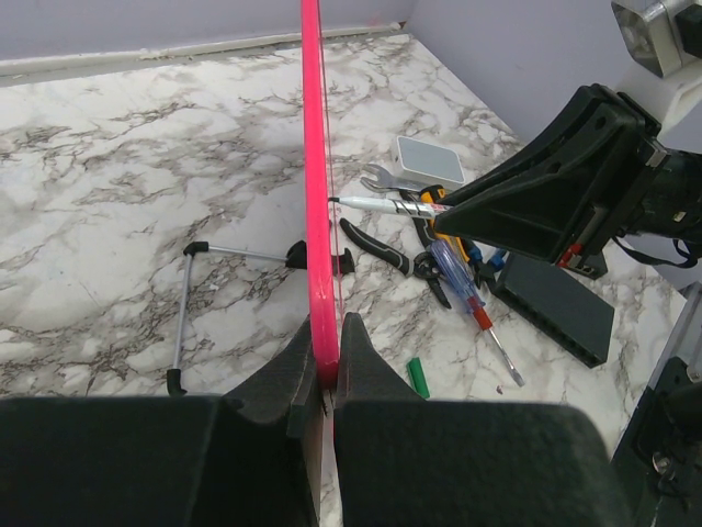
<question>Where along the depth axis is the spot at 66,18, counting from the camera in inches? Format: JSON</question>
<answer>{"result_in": 18.6}</answer>
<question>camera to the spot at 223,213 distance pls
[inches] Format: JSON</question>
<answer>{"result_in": 18.0}</answer>
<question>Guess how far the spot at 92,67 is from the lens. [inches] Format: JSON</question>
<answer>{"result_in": 20.0}</answer>
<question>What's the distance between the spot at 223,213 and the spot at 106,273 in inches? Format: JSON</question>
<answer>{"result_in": 5.1}</answer>
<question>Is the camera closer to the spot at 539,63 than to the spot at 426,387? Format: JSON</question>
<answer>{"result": false}</answer>
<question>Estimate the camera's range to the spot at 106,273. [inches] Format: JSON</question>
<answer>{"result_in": 14.8}</answer>
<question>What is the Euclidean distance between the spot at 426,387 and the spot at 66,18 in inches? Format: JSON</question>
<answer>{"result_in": 22.0}</answer>
